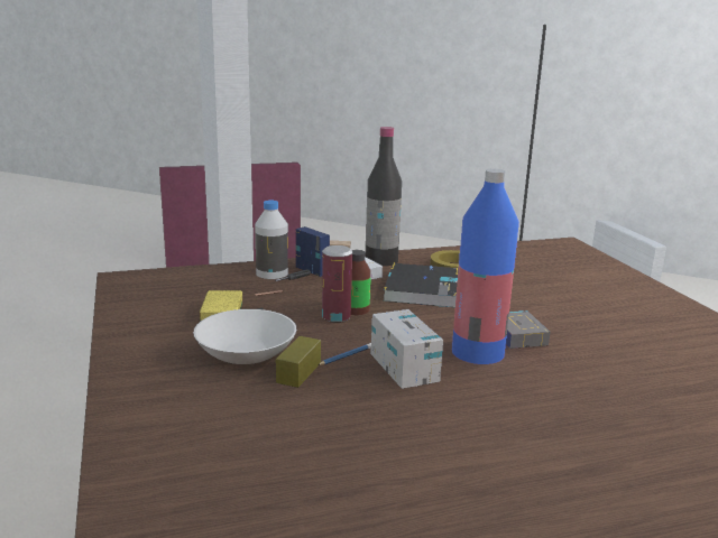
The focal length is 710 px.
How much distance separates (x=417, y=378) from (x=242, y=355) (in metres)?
0.27

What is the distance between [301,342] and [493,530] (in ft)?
1.46

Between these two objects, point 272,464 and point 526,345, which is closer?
point 272,464

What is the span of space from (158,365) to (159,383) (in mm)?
58

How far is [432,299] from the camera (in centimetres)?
138.1

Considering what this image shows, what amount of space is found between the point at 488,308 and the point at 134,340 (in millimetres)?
595

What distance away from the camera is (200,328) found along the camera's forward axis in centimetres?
116.8

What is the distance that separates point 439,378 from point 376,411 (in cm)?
13.4

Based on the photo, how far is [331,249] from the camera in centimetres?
126.9

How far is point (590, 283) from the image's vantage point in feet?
5.00

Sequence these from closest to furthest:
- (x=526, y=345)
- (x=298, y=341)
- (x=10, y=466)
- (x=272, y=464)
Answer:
(x=272, y=464) → (x=298, y=341) → (x=526, y=345) → (x=10, y=466)

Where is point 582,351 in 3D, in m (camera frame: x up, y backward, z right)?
(-0.141, -1.216, 0.382)

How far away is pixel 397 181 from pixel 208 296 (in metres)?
0.48

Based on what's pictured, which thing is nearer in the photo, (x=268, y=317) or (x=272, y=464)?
(x=272, y=464)

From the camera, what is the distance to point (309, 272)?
4.956 feet

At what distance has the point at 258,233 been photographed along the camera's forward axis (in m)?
1.47

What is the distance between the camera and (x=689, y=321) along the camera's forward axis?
1349 millimetres

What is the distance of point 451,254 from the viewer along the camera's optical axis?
1.62 meters

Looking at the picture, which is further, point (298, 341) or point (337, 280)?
point (337, 280)

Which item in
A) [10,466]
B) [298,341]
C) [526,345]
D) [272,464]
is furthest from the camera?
[10,466]

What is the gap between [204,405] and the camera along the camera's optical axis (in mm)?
1019

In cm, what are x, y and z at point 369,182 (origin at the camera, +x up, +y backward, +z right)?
(18.8, -154.1, 2.3)

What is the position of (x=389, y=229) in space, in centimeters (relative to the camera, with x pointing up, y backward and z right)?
(8.7, -155.9, 6.8)
